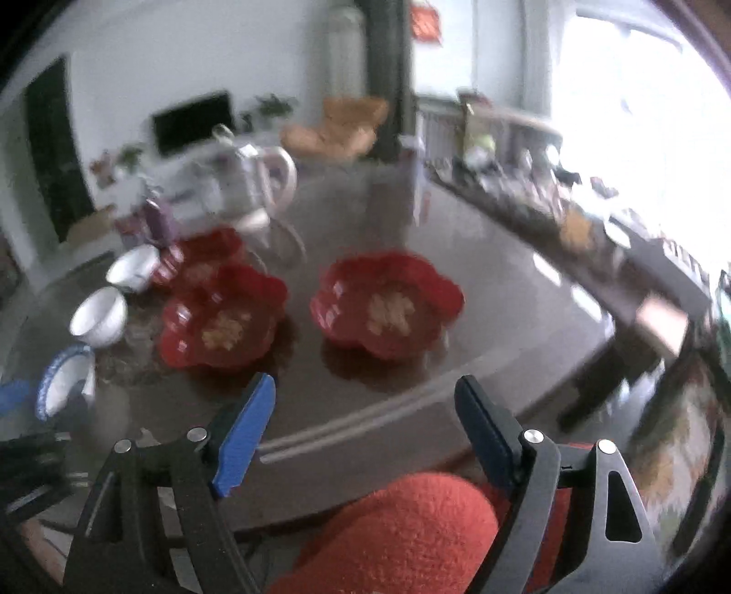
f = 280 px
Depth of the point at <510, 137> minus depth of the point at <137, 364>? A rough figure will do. Roughly 2.2 metres.
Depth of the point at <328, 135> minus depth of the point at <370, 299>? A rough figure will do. Roughly 1.6 metres.
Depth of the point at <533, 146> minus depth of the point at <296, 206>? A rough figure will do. Roughly 1.7 metres.
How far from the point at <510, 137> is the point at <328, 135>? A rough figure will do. Just about 2.1 metres.
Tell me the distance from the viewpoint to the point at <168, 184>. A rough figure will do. 2.2 metres, roughly.
